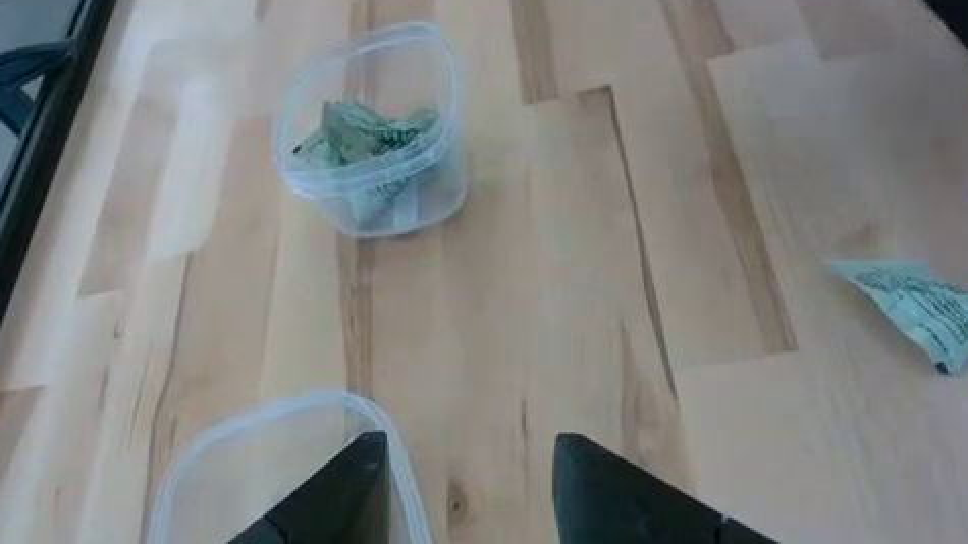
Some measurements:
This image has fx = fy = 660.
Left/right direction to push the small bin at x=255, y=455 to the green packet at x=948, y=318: right.
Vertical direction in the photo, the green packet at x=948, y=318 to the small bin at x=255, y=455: down.
